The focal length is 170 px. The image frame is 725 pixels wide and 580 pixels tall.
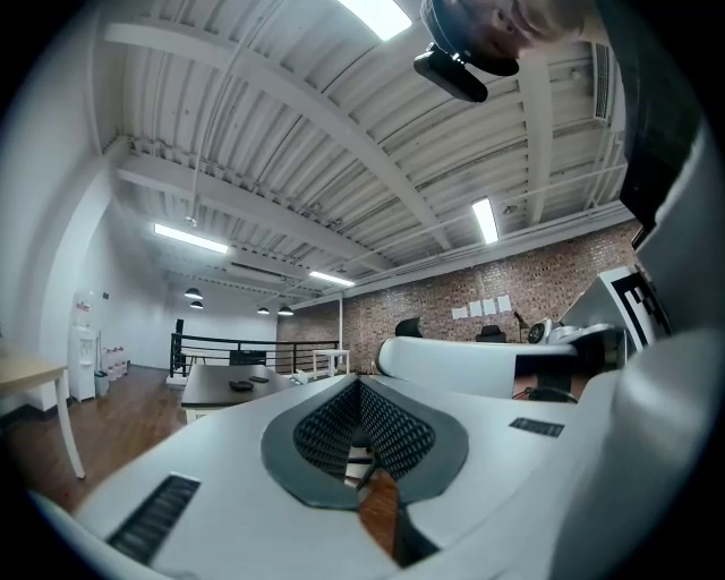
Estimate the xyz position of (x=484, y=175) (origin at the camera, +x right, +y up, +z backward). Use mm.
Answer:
(1701, 1480, -1760)

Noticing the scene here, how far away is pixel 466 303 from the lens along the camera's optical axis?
3221 mm

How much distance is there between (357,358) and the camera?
484.6 cm

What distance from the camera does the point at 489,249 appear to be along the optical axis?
299.7 cm

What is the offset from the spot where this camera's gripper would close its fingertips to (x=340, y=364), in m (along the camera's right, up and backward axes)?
(-0.549, -2.389, -4.807)

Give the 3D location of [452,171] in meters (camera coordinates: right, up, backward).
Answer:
(1.219, 1.460, -1.806)

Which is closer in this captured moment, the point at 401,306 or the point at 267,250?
the point at 267,250

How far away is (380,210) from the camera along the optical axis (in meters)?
2.61

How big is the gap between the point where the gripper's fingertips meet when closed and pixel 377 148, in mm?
2001

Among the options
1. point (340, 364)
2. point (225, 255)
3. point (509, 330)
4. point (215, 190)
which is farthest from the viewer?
point (340, 364)

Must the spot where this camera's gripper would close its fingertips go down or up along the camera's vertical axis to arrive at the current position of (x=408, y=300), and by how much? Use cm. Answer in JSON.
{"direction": "down", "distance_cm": 35.5}

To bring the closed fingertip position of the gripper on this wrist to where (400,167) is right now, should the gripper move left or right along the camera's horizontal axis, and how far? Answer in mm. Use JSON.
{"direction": "right", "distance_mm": 511}

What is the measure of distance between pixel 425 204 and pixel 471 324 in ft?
8.33

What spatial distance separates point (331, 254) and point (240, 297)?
174.84 inches

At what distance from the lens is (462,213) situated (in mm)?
2575

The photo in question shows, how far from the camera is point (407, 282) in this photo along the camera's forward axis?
167.50 inches

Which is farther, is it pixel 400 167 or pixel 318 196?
pixel 318 196

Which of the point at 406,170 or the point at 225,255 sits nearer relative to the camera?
the point at 406,170

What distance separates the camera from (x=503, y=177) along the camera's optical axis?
171.3cm

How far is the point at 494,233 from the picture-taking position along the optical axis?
6.831 ft

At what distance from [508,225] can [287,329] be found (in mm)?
8624

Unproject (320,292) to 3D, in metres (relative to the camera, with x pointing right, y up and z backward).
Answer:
(-1.447, -0.319, -6.380)

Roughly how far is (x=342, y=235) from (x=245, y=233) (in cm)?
196.5

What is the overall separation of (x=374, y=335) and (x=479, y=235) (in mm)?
3587

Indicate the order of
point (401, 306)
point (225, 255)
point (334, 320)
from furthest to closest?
point (334, 320)
point (401, 306)
point (225, 255)

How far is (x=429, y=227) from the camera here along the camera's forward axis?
2532 mm

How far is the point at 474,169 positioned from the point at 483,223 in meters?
0.73
